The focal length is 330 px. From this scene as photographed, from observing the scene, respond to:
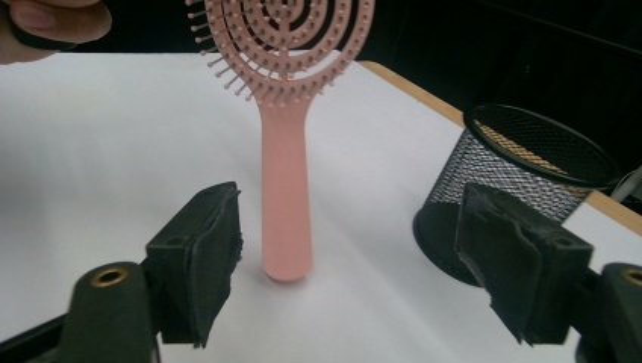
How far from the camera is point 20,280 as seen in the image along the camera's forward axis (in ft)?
0.555

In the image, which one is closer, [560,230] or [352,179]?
[560,230]

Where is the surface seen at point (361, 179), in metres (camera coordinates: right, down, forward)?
(0.037, -0.003, 0.295)

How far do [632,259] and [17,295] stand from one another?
0.437m

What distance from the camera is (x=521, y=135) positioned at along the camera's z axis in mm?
225

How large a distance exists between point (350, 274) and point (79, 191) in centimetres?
19.2

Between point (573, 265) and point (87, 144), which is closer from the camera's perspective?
point (573, 265)

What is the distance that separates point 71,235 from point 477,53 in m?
1.438

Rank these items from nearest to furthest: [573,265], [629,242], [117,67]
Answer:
[573,265] → [629,242] → [117,67]

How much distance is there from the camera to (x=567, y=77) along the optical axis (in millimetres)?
1522

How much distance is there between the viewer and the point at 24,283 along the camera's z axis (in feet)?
0.552

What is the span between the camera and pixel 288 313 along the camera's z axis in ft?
0.598

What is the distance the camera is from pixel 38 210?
204mm

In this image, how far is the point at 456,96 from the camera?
1392 mm

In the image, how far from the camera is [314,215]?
24.8 cm

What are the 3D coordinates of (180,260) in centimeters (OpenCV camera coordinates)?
(-2.7, 1.5, 6.4)

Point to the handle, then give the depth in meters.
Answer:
[285,227], 0.167 meters

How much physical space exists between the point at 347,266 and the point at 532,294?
0.151 meters
